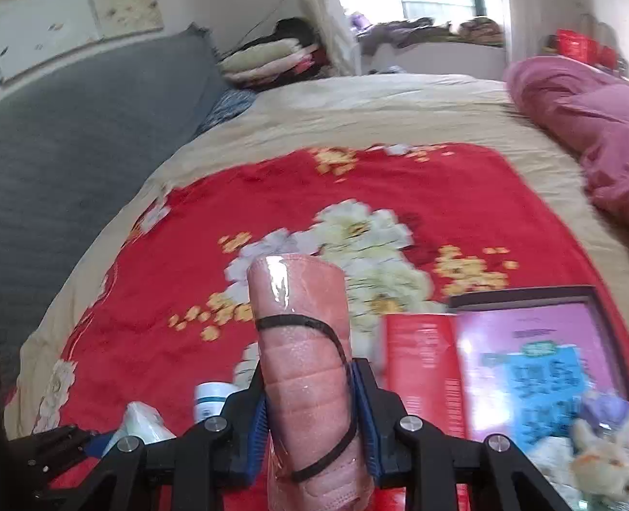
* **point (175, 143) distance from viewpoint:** 1092 mm.
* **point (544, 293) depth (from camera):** 275 mm.
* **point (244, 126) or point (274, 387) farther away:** Point (244, 126).
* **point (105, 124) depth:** 753 mm.
